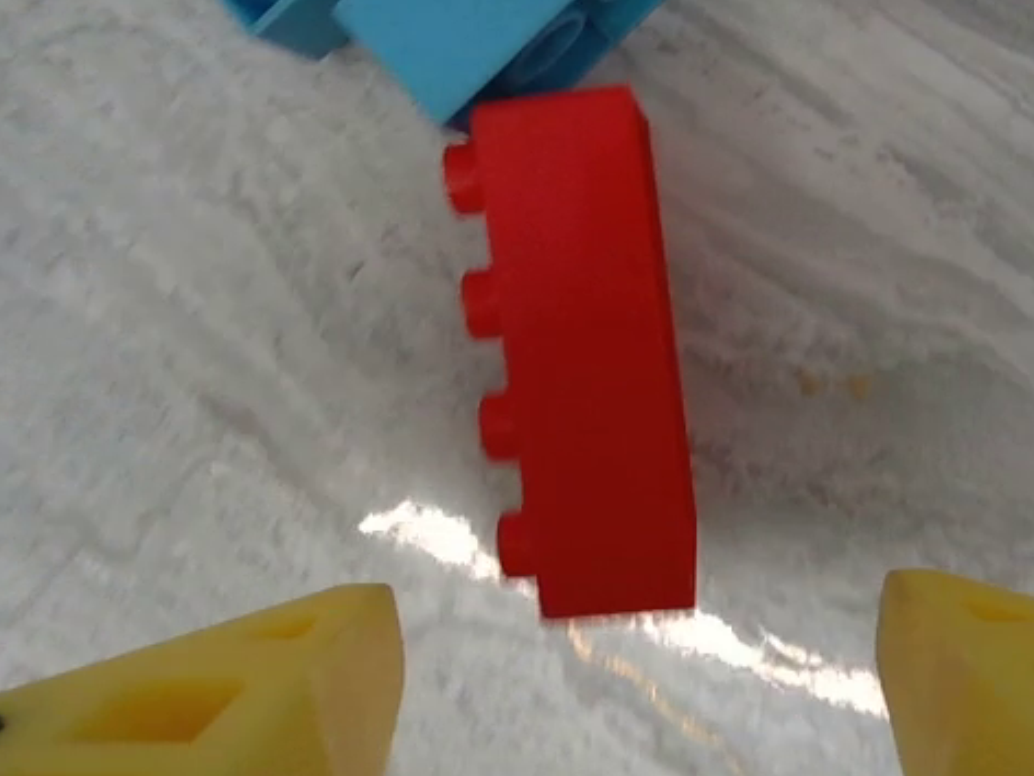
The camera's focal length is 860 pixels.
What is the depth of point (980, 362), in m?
0.128
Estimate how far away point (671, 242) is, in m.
0.130
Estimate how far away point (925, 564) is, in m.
0.131
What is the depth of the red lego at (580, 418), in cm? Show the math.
Actual size ≈ 6.2 cm
Endpoints: (539, 98), (606, 615)
Size in the image = √((606 − 539)² + (615 − 98)²) = 521 px
Distance from the camera = focal length × actual size / size in the image = 860 × 6.2 / 521 = 10.2 cm
